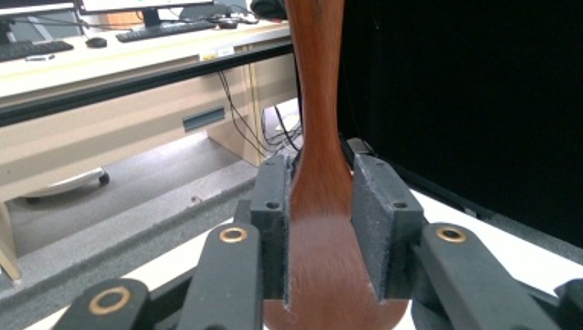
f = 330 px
How far is the spot at pixel (228, 98) from where the picture was taken? Answer: About 5.3 ft.
The spot at pixel (486, 129) is how far from the camera? Answer: About 3.8 ft.
The spot at pixel (8, 150) is how far from the camera? Answer: About 3.7 ft.
From the camera, how far is the spot at pixel (454, 92)? Answer: About 3.9 ft.
How far away does the spot at pixel (61, 136) sit from the point where this was shot? Answer: About 4.0 ft.
The spot at pixel (23, 210) — depth? Answer: About 5.4 ft.
depth of the spot at pixel (28, 216) Answer: About 5.3 ft.
